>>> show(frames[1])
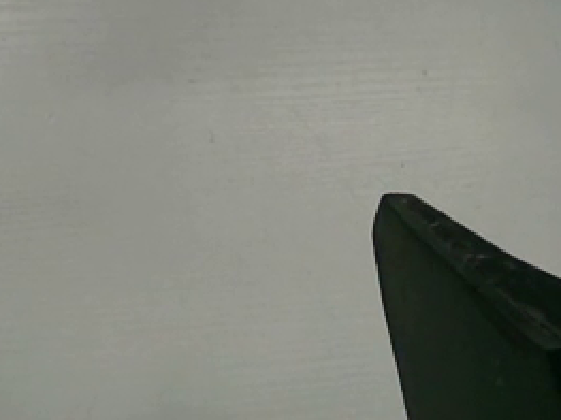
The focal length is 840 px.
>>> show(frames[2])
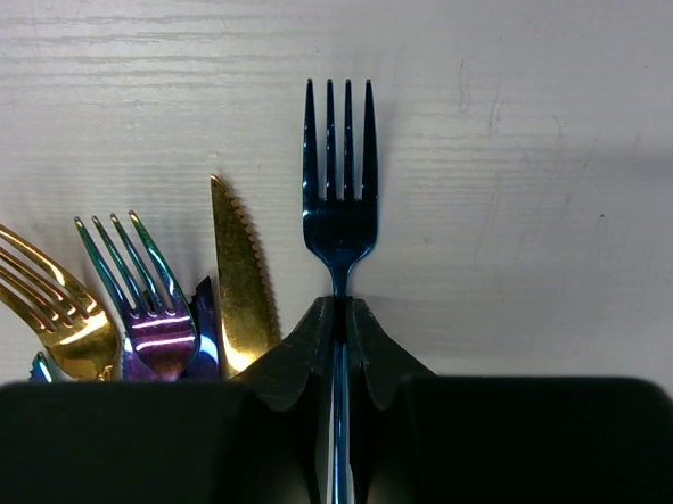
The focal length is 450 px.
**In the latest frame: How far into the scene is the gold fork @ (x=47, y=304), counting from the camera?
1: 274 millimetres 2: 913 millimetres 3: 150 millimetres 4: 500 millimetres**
3: 150 millimetres

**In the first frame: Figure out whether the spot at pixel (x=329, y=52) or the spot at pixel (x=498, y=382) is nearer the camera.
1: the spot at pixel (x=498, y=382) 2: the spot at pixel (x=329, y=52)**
1: the spot at pixel (x=498, y=382)

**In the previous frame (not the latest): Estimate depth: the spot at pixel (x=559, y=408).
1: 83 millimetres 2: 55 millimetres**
1: 83 millimetres

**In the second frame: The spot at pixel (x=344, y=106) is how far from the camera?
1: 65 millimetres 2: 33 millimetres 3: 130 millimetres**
3: 130 millimetres

